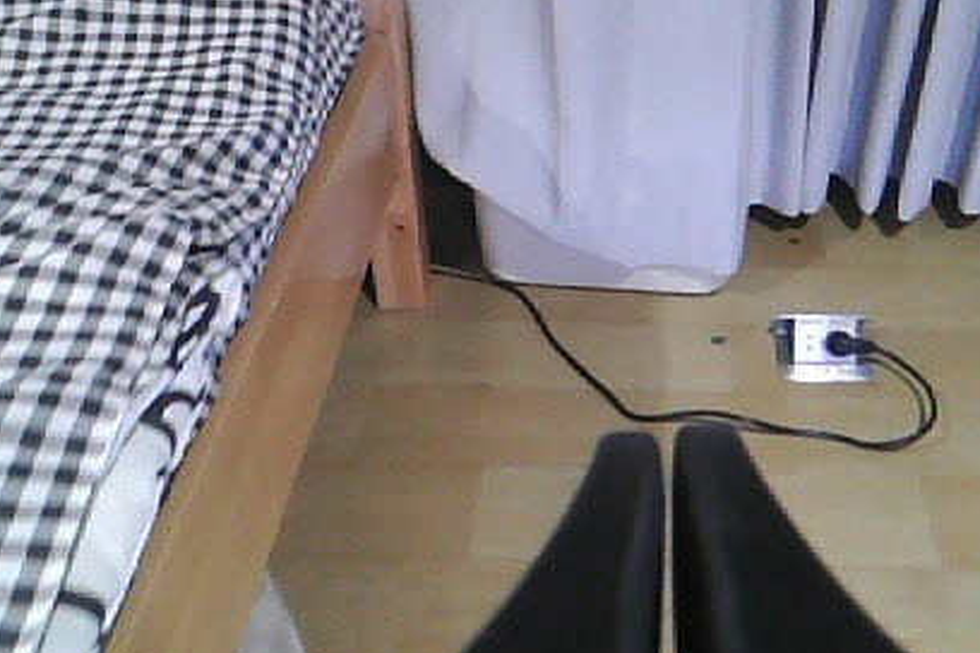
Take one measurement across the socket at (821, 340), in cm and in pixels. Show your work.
Physical size ~ 9.2 cm
Edge pixels: (821, 313), (821, 382)
Size in the image = 382 - 313 = 69 px
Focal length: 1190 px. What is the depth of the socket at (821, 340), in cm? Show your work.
Depth = focal length * physical size / size in the image = 1190 * 9.2 / 69 = 158.7 cm
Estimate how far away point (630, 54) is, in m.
1.418
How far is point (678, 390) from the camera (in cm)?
147.5
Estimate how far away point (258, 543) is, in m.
0.908
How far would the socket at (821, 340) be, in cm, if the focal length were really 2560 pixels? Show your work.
Depth = focal length * physical size / size in the image = 2560 * 9.2 / 69 = 341.3 cm
